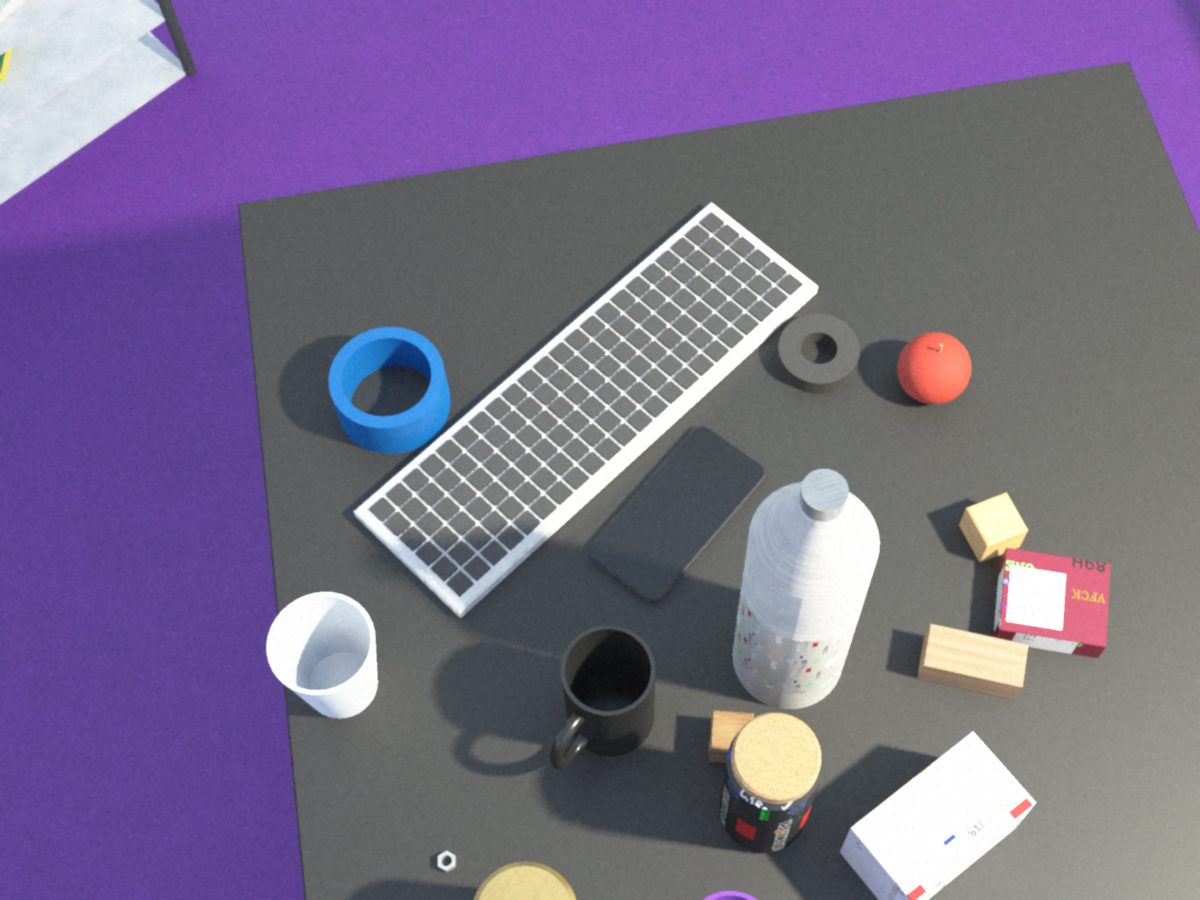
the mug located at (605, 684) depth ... 1.3 m.
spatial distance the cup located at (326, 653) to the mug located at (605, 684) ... 0.2 m.
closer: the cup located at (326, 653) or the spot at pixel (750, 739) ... The spot at pixel (750, 739).
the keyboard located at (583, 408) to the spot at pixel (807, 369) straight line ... 0.2 m.
